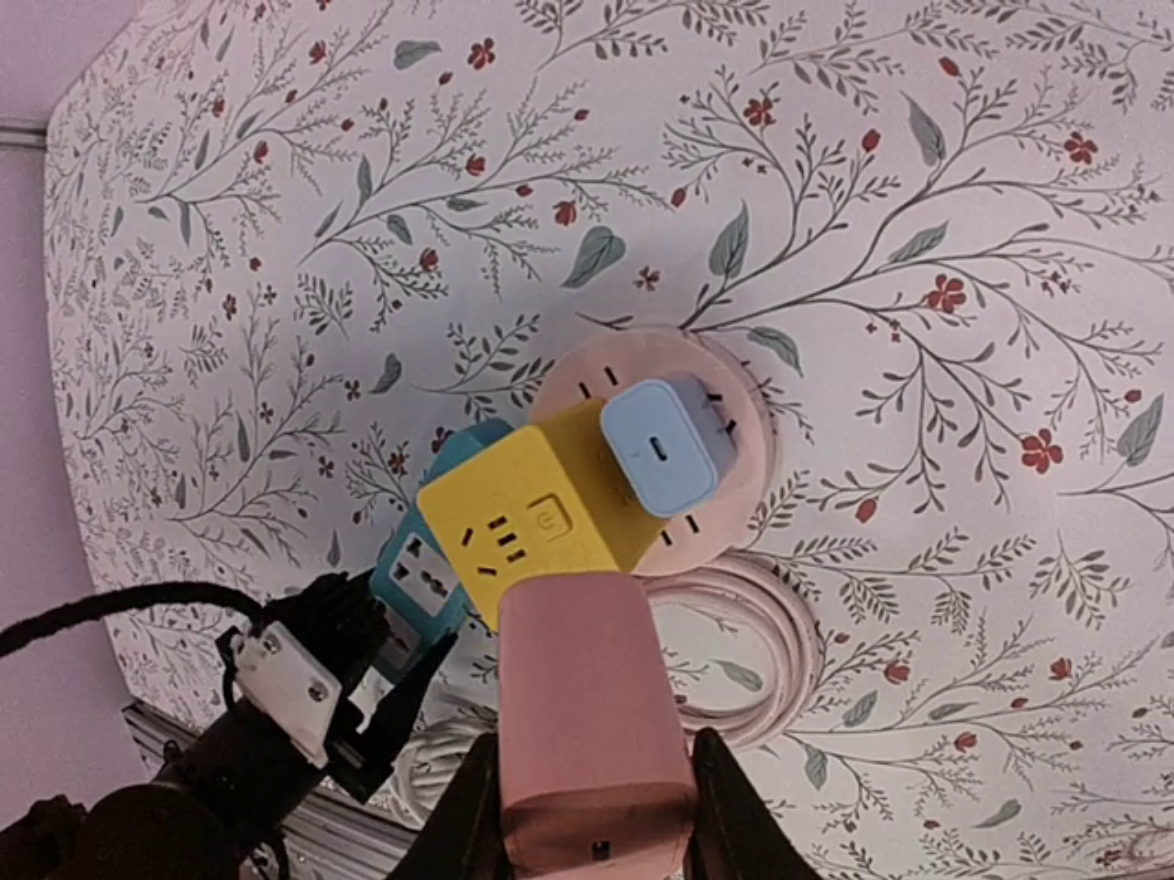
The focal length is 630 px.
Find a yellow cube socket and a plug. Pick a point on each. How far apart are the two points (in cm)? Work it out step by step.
Yellow cube socket: pixel (543, 505), depth ≈ 20.1 cm
Plug: pixel (670, 440), depth ≈ 20.4 cm
Gap across the image ≈ 4.6 cm
Depth gap = 20.4 - 20.1 = 0.3 cm
Distance = √(gap across the image² + depth gap²) = √(4.6² + 0.3²) = 4.6 cm
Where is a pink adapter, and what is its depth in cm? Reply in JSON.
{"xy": [597, 770], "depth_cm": 7.2}
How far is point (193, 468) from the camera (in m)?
0.415
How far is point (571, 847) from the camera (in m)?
0.075
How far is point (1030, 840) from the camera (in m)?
0.228
